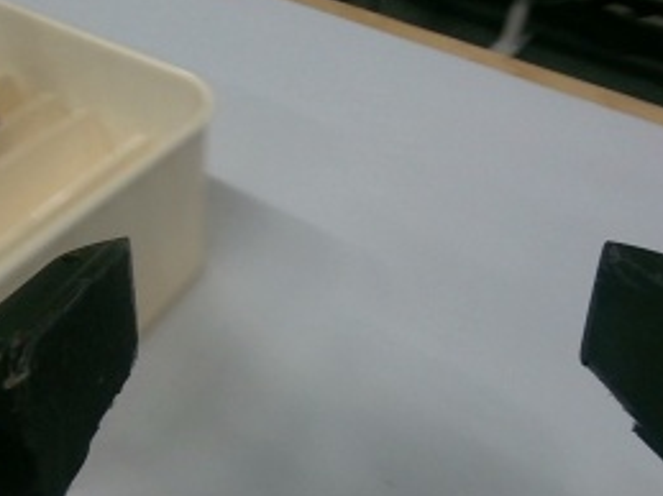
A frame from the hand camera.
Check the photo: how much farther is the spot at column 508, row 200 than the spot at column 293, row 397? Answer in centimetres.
8.8
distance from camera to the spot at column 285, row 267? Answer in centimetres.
26.6
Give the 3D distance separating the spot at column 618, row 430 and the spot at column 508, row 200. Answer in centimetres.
13.1
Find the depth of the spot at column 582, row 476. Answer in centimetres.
21.3
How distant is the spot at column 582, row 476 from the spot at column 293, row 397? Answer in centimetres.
11.3
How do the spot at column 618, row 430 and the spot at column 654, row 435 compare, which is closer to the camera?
spot at column 654, row 435
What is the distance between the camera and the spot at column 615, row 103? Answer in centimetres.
39.8
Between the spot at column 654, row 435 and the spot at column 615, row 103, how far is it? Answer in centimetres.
37.4
